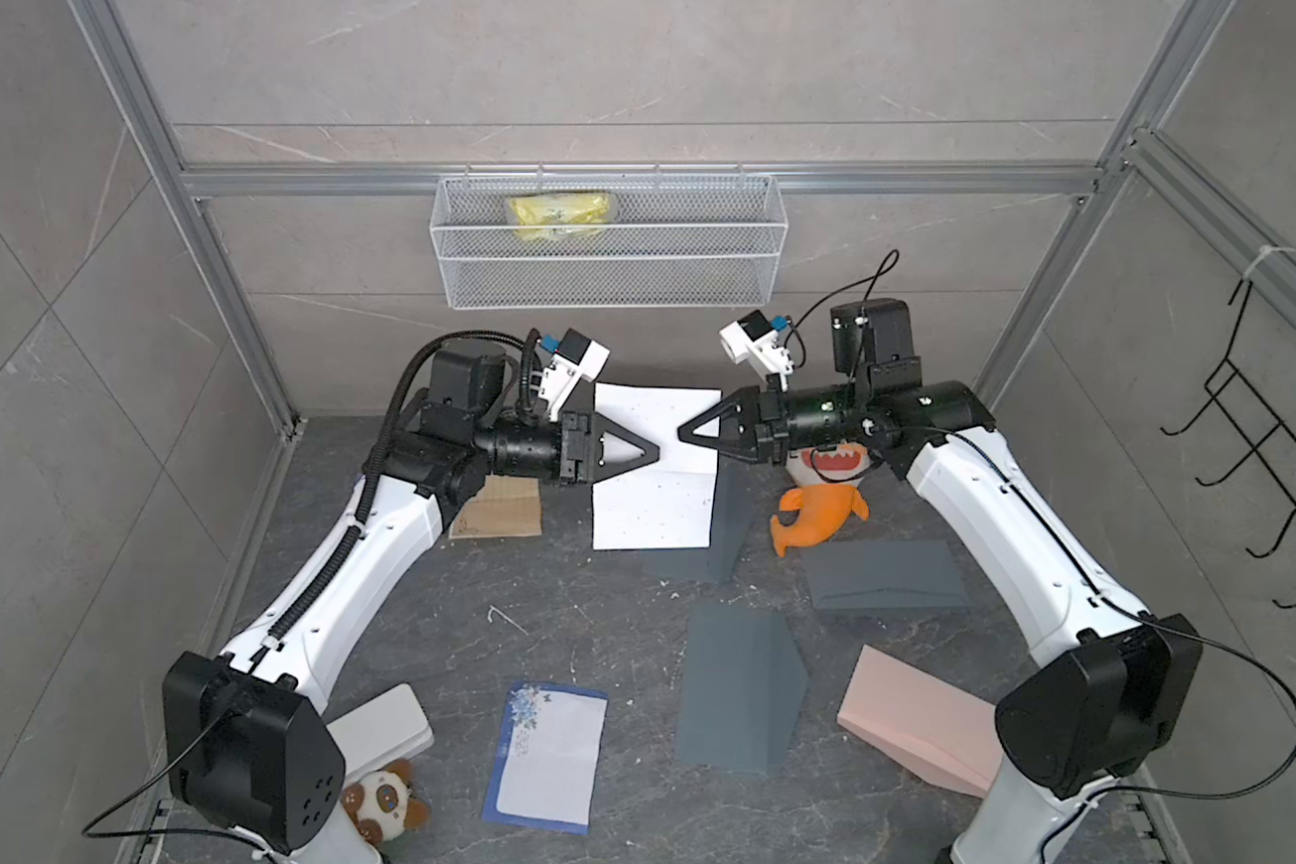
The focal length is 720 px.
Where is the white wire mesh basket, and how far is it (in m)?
(552, 240), 0.907 m
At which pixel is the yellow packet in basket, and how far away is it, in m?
(570, 218), 0.855 m
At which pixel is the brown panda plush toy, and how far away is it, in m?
(382, 806), 0.800 m
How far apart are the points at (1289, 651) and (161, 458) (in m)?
1.284
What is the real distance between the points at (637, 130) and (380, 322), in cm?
47.7
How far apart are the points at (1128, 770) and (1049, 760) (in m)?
0.077
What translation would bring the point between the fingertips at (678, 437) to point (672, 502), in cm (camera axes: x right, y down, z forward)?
-0.5, 6.4, 0.9
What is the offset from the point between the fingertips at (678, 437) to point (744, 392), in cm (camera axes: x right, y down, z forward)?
5.9, -4.1, -2.7
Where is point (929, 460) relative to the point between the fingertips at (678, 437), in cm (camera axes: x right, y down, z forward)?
17.8, 2.6, -14.7
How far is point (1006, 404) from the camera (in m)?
1.223
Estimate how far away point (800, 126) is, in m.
0.900
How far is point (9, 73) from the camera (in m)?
0.694
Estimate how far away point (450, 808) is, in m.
0.835
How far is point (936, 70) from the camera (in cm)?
85.1
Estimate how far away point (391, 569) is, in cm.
53.7
